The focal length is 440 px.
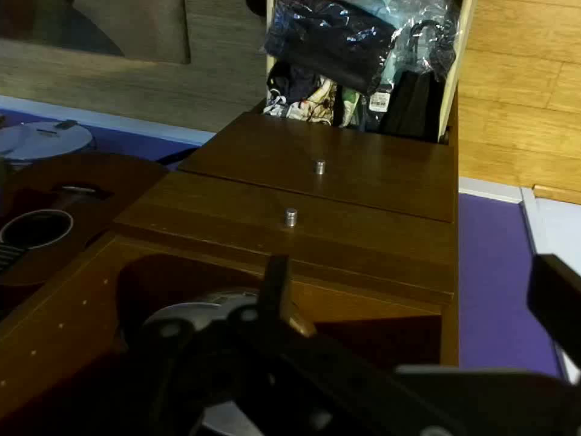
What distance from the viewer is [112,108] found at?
1.74 metres

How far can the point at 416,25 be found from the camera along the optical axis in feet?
2.11

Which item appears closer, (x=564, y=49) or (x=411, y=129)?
(x=411, y=129)

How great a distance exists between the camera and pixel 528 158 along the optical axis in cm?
133.2

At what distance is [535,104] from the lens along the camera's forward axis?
1251mm

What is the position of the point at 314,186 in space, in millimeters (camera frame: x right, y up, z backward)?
(30, 39, -552)

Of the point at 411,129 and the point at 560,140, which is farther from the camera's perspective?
the point at 560,140

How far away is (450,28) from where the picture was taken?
0.63m

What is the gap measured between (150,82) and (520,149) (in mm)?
1284

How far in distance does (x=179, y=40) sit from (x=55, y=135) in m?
0.51

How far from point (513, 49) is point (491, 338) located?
81.1 cm

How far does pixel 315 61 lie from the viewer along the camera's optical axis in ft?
2.21

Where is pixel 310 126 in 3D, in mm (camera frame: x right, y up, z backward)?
(33, 148, -721)

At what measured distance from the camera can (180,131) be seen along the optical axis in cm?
165.5

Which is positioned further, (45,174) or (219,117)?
(219,117)

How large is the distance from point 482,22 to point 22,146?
1.30 meters

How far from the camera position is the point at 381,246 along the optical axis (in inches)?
17.62
